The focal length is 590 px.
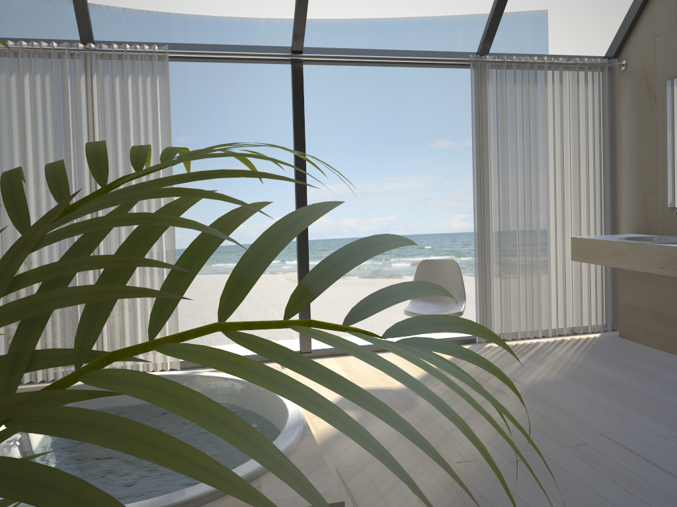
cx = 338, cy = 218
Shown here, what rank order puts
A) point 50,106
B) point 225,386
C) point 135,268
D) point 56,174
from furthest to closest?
point 50,106 > point 225,386 > point 56,174 > point 135,268

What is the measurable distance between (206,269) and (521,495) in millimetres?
12381

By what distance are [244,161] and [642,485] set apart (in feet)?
7.31

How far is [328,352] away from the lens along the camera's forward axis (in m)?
4.09

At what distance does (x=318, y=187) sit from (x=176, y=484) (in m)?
12.3

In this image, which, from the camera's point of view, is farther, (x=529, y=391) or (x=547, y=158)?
(x=547, y=158)

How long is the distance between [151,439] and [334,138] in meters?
14.3

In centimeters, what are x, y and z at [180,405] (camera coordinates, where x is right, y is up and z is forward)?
(-7, -8, 26)

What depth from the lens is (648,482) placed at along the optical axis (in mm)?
2195

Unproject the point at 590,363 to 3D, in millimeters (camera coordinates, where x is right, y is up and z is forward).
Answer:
(1617, -931, 3753)

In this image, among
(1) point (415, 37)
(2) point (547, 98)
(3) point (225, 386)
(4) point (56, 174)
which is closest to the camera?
(4) point (56, 174)

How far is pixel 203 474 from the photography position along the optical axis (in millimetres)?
220

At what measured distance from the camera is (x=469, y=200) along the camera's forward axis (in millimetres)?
14432

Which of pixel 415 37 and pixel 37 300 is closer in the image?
pixel 37 300

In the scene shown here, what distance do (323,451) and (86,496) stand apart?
2.51 meters

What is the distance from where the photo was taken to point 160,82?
3740 millimetres

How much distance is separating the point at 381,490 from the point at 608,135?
3.34 m

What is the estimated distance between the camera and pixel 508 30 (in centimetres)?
1421

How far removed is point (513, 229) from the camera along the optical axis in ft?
14.1

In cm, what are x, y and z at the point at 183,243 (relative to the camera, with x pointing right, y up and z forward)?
(-364, -58, 1373)

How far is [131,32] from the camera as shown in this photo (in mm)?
13171

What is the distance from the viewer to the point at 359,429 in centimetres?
26

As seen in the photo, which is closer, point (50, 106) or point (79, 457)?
point (79, 457)
